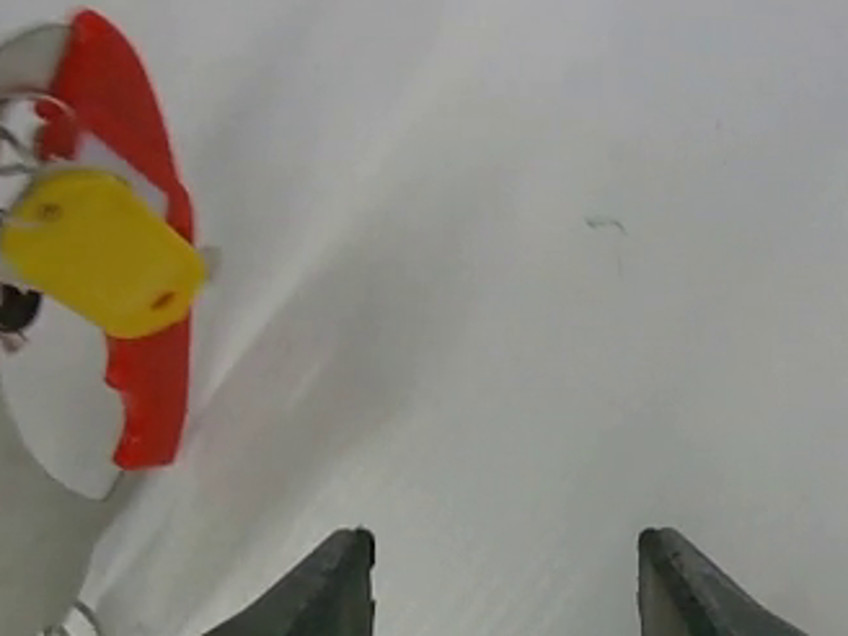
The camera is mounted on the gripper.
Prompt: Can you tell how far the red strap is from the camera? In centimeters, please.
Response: 18.0 centimetres.

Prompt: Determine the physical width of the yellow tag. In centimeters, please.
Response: 2.4 centimetres.

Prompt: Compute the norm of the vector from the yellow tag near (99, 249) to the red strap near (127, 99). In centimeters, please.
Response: 2.7 centimetres.

